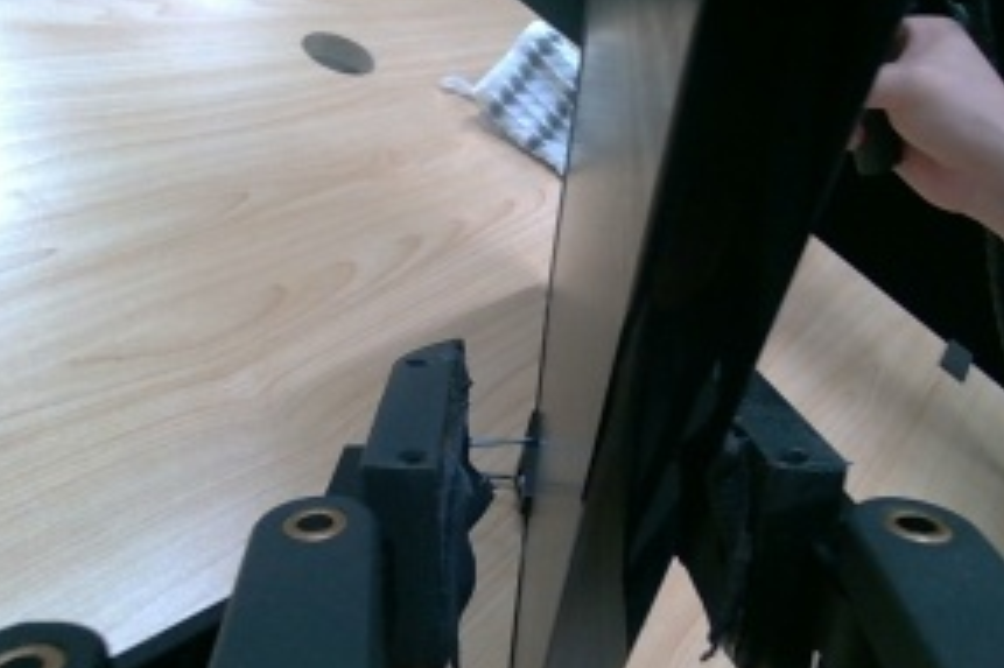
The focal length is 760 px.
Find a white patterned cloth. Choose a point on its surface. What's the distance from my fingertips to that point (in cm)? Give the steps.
Where the fingertips would meet: at (557, 408), depth ≈ 11.2 cm
White patterned cloth: at (522, 96), depth ≈ 50.1 cm
Forward = object depth − fingertip depth = 50.1 − 11.2 = 38.9 cm
Right of the fingertips ≈ 1.2 cm
Down from the fingertips ≈ -20.0 cm
Total distance = √(forward² + right² + down²) = √(38.9² + 1.2² + (-20.0)²) = 43.8 cm
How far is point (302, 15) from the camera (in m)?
0.520
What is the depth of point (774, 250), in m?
0.064
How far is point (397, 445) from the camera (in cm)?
8.4
